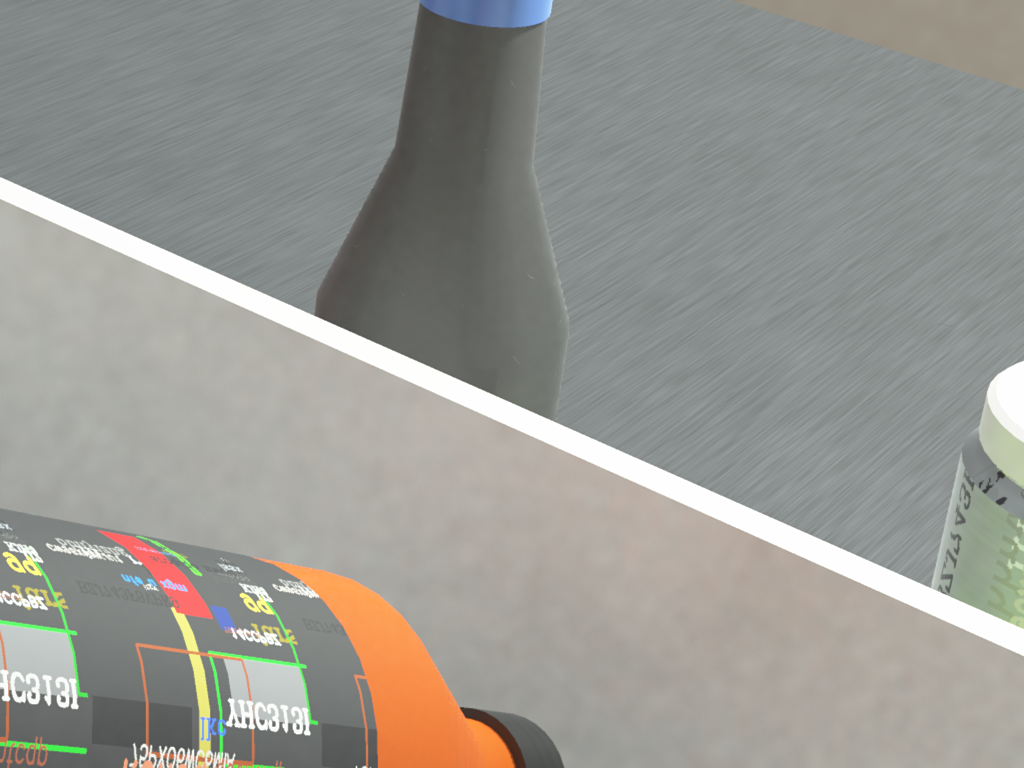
Question: How much distance separates the camera from point 653,216?
Answer: 43.8 inches

Question: Which is the more faraway one, point 882,633 or point 137,296?
Answer: Point 137,296

Question: Answer this for the image: point 365,361 closer to the camera than point 996,470?
Answer: Yes

Question: Tell me how far into the scene point 491,716 sits, measured from the camera.
Answer: 20.5 inches

Question: How far is point 582,78 from me, looking through this camera?
Answer: 48.8 inches

Question: So how far is point 491,716 from point 996,470?
Answer: 10.6 inches

Question: What is the direct line distance between point 582,78 and point 882,633?
Answer: 29.0 inches

